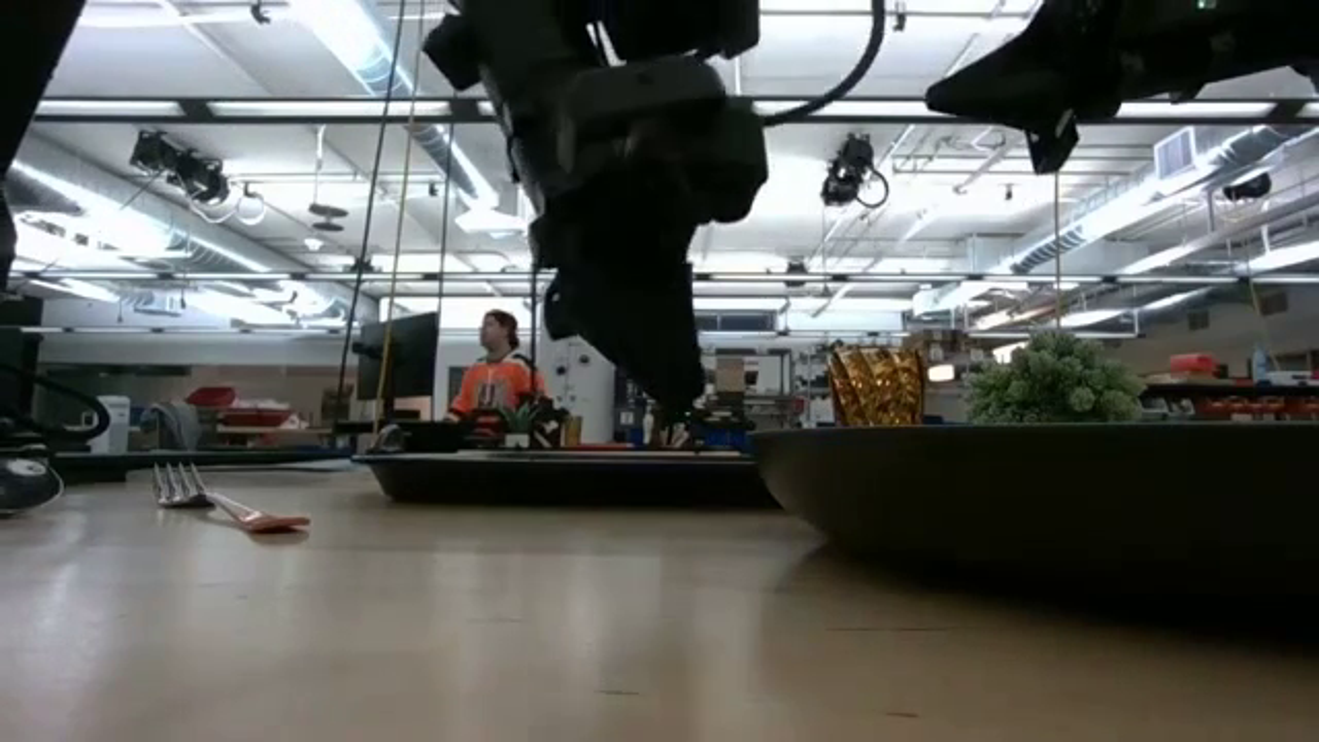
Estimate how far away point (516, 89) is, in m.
0.292
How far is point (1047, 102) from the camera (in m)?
0.386
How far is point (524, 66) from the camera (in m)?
0.291
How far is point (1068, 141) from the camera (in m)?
0.449
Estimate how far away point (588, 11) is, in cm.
33.2
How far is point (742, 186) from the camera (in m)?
0.317
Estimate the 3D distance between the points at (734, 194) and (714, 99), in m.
0.109
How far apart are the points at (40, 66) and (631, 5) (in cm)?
35.5
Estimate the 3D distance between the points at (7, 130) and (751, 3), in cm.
42.1
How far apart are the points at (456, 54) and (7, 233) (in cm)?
29.5
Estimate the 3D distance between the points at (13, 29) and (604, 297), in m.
0.382
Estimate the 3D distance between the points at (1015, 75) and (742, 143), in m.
0.207
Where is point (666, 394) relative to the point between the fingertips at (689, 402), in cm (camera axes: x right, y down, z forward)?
-0.9, -0.3, 1.1
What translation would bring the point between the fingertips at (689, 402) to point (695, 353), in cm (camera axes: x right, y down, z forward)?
0.2, -2.0, -1.3
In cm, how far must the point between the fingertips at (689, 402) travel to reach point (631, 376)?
3.2
